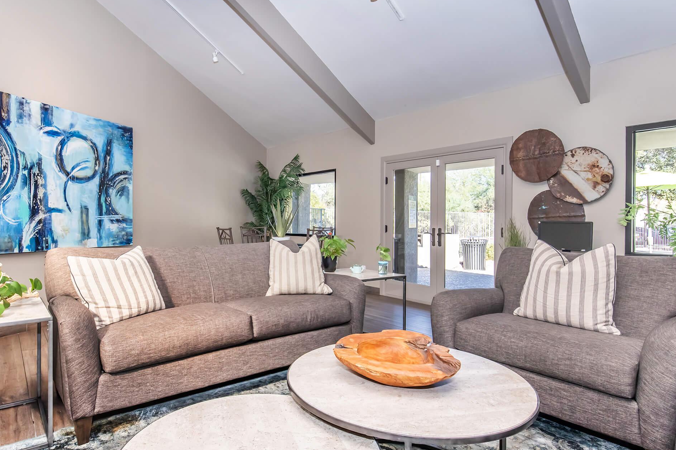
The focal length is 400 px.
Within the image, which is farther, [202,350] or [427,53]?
[427,53]

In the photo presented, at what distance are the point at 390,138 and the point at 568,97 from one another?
2.12 metres

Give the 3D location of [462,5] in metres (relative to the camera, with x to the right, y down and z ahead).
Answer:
(1.06, -1.89, 3.56)

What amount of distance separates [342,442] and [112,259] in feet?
6.00

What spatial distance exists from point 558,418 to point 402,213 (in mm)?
3613

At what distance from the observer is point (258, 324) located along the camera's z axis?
2.41 metres

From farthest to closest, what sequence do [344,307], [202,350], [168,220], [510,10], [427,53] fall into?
[168,220]
[427,53]
[510,10]
[344,307]
[202,350]

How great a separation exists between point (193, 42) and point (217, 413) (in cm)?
479

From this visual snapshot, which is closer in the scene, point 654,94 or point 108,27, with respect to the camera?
point 654,94

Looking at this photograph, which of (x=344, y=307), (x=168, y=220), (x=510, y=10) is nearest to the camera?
(x=344, y=307)

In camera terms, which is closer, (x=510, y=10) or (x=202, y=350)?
(x=202, y=350)

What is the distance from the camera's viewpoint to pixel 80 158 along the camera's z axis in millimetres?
4138

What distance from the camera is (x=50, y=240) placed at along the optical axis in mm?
3803

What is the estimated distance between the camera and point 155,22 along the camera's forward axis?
15.3 feet

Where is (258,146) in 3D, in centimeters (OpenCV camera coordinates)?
(-144, -140, 712)

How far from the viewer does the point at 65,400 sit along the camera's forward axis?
180cm

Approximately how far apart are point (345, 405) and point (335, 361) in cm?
41

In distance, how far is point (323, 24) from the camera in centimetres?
408

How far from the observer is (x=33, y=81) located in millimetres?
3703

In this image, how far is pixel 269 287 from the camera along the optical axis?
3075 mm

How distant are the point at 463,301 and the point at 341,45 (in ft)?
9.99

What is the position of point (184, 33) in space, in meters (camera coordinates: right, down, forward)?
(-1.85, -2.30, 4.74)

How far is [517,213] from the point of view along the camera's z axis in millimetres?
4402
